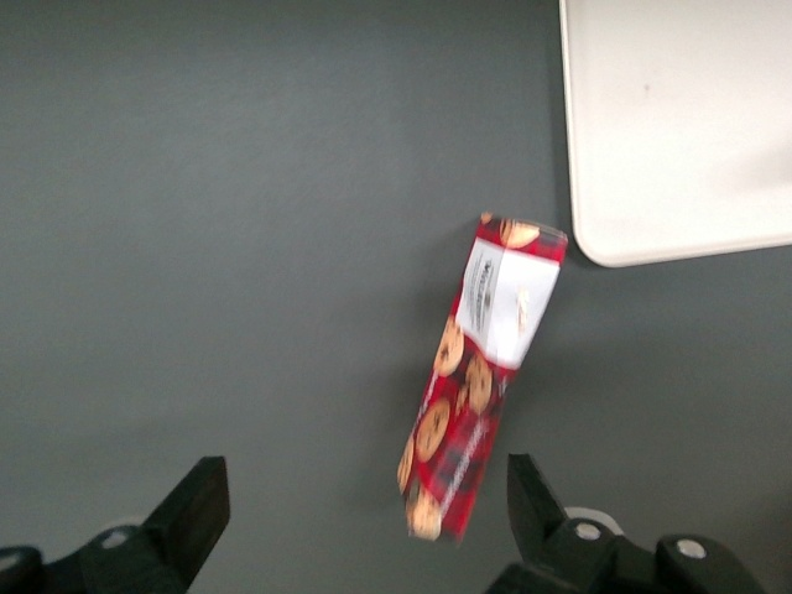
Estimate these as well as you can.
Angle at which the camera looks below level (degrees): 80 degrees
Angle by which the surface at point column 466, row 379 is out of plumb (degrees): 13 degrees
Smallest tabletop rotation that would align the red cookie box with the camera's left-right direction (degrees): 73 degrees
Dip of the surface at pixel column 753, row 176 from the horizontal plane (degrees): 1 degree
